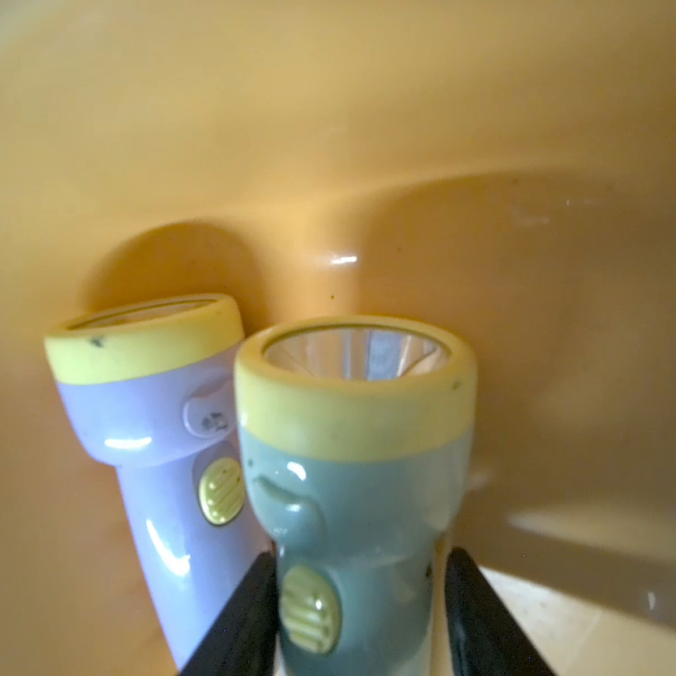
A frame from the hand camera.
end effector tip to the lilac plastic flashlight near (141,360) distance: 6.8 cm
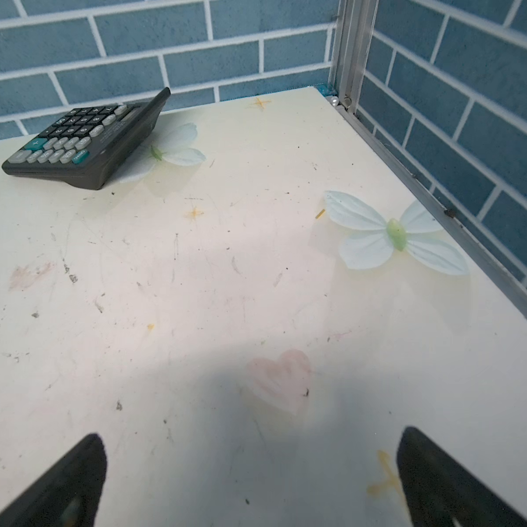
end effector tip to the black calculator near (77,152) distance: 29.0 cm
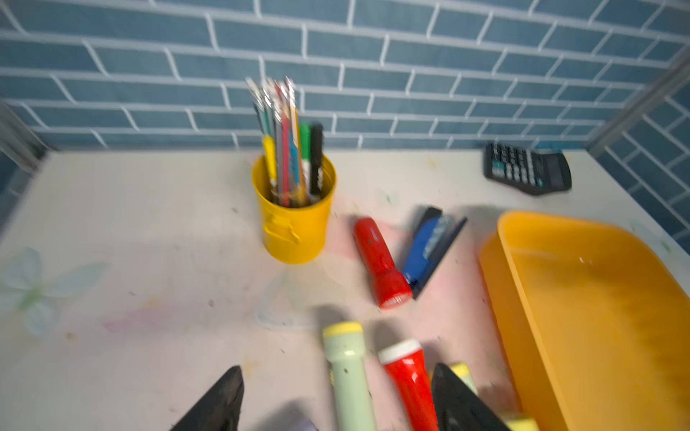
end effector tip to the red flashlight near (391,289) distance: 21.4 cm
